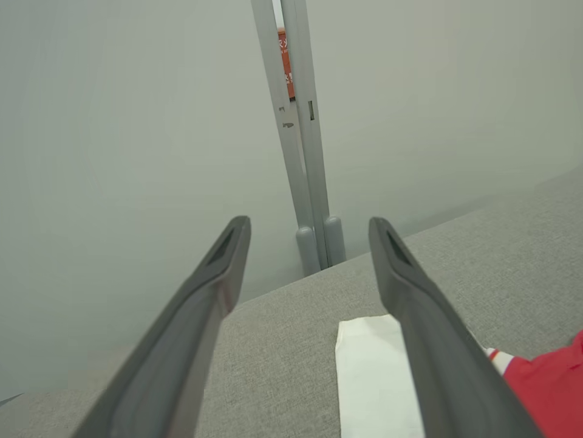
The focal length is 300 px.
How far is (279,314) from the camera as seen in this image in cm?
33.0

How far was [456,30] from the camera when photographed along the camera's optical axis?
520mm

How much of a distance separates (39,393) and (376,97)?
647 mm

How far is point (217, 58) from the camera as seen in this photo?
44.4cm

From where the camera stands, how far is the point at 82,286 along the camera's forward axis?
579 millimetres

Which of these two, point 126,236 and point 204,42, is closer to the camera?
point 204,42

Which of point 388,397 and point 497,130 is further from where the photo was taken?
point 497,130

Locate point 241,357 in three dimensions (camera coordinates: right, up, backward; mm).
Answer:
(-48, -135, -292)

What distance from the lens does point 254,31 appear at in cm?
43.9

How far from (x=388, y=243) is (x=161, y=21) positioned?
1.555 ft

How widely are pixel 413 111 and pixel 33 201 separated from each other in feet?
2.33

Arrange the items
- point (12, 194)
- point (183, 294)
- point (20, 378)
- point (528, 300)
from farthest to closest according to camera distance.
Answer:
point (20, 378)
point (12, 194)
point (528, 300)
point (183, 294)

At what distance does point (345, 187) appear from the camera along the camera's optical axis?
0.63 metres

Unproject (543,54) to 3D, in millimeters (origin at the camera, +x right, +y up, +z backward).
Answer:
(564, 368, -599)

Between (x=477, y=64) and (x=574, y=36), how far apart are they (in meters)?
0.28

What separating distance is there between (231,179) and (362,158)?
0.898ft

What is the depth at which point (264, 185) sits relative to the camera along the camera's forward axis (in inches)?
22.68

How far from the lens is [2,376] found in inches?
24.98

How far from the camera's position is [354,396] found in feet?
0.78

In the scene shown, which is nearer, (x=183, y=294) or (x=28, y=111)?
(x=183, y=294)

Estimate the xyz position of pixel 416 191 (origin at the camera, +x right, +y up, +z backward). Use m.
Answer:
(0.303, 0.066, -0.696)

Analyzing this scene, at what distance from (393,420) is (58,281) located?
620mm

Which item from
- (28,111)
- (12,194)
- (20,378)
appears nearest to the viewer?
(28,111)
